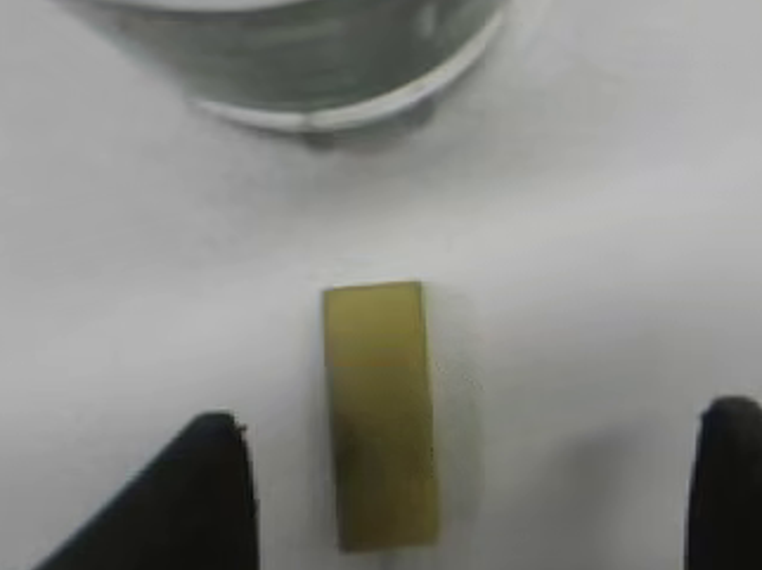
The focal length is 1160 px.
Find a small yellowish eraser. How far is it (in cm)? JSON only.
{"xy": [372, 325], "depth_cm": 13.3}
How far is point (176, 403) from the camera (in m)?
0.149
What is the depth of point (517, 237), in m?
0.151
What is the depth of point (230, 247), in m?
0.150
